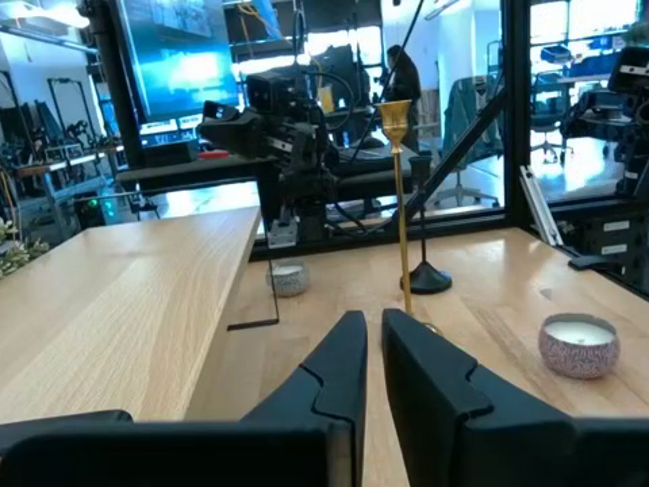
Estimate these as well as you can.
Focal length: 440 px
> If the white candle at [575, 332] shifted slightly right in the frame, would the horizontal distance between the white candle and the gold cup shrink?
no
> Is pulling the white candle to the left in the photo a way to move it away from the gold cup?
no
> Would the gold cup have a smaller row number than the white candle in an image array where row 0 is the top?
yes
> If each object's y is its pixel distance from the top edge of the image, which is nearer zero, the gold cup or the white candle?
the gold cup
